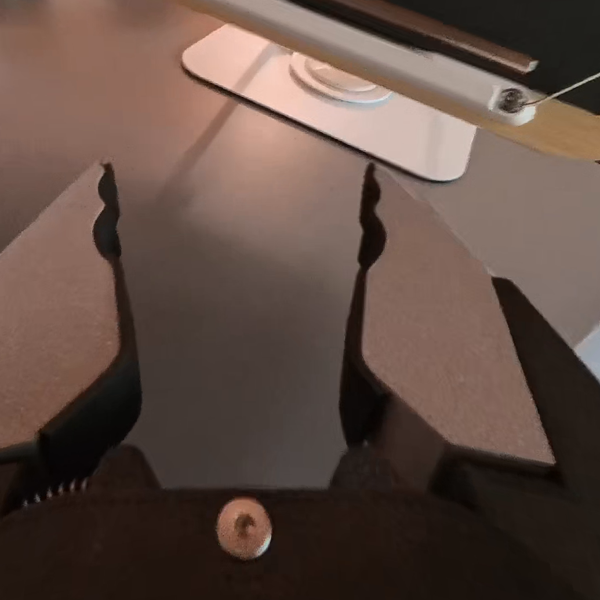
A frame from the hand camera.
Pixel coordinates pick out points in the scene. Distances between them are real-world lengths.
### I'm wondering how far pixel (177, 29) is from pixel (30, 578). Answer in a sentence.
Measured point to point, pixel (30, 578) and pixel (177, 29) are 404 mm apart.

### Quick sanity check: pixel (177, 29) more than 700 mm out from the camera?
No

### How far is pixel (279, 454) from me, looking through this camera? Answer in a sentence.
Relative to the camera, pixel (279, 454) sits at a depth of 192 mm.

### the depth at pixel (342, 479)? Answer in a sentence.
Pixel (342, 479) is at a depth of 65 mm.

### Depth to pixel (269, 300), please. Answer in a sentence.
Looking through the camera, pixel (269, 300) is about 229 mm away.

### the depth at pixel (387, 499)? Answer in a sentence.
The camera sees pixel (387, 499) at a depth of 60 mm.

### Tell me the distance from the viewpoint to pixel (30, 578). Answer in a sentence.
From the lens, pixel (30, 578) is about 49 mm away.

